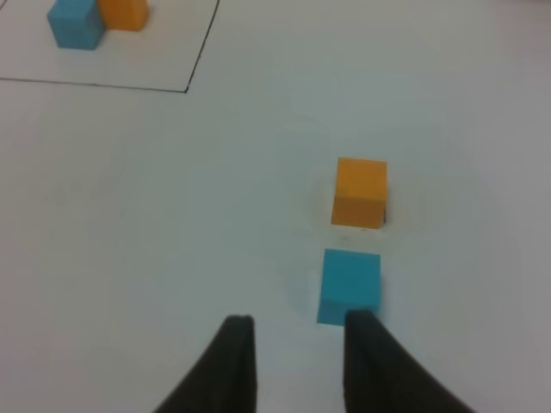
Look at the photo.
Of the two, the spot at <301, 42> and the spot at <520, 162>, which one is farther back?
spot at <301, 42>
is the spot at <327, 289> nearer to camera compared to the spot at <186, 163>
yes
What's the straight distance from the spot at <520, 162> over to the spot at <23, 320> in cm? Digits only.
43.6
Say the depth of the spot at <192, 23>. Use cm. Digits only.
60.9
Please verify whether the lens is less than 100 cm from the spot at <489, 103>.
yes
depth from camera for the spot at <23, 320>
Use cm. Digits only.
37.9
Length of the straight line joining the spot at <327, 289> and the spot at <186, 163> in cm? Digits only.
19.1
